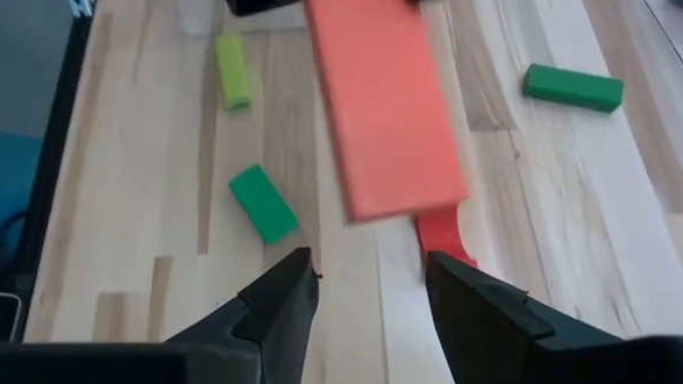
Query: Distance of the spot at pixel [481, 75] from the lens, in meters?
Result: 0.341 m.
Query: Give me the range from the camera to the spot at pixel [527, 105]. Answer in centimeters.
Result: 32.7 cm.
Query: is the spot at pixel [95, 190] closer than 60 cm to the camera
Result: Yes.
